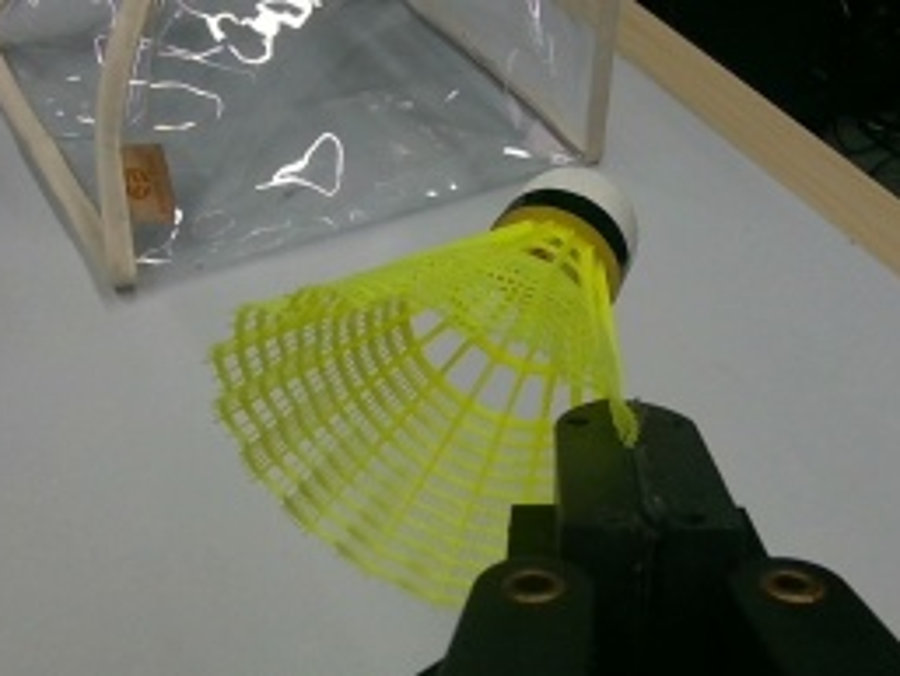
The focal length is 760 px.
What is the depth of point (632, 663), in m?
0.081
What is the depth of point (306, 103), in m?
0.403
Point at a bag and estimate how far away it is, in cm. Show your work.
Pixel: (232, 127)
Edge pixels: (19, 143), (600, 143)
Size in the image = 600 − 19 = 581 px
Actual size ≈ 27.5 cm
Distance = focal length × actual size / size in the image = 760 × 27.5 / 581 = 36.0 cm
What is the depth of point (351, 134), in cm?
39.1
